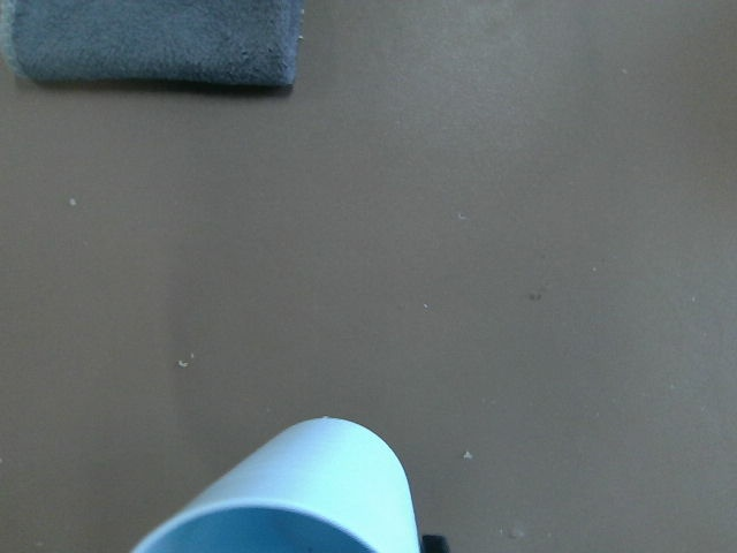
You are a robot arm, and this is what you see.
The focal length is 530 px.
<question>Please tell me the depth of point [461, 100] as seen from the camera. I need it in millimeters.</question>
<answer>226mm</answer>
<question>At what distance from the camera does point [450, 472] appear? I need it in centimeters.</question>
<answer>21cm</answer>
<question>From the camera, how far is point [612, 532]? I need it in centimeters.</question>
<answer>21cm</answer>
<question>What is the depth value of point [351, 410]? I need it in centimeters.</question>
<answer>22cm</answer>
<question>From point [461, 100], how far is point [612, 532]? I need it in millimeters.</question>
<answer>185mm</answer>
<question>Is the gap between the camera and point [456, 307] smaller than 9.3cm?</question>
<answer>no</answer>
